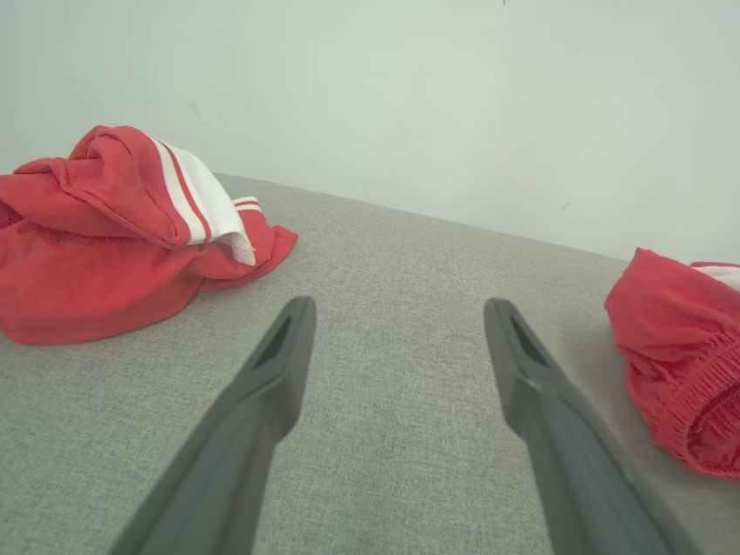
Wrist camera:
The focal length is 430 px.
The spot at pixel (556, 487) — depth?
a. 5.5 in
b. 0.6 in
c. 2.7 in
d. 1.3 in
c. 2.7 in
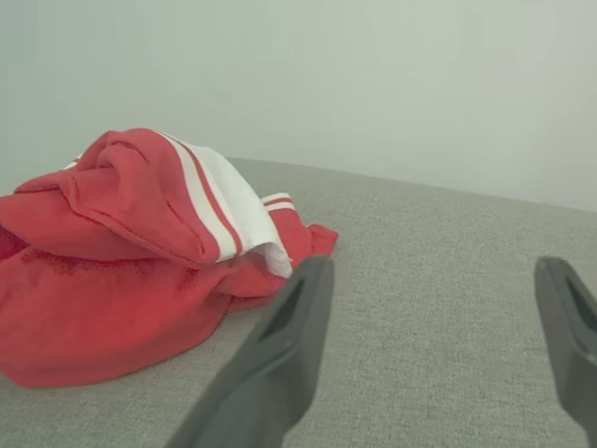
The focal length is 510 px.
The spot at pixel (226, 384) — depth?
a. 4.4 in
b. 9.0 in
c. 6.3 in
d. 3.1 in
d. 3.1 in
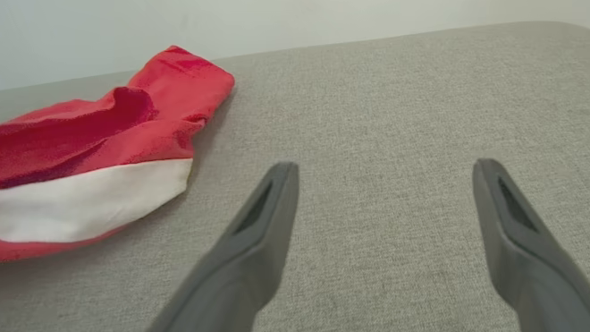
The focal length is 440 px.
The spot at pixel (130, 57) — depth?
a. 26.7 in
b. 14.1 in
a. 26.7 in
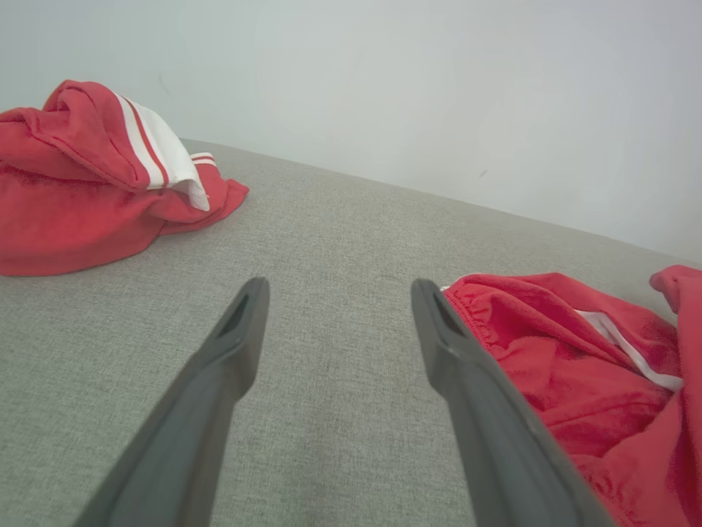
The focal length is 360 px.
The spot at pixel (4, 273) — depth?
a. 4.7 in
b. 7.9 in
b. 7.9 in
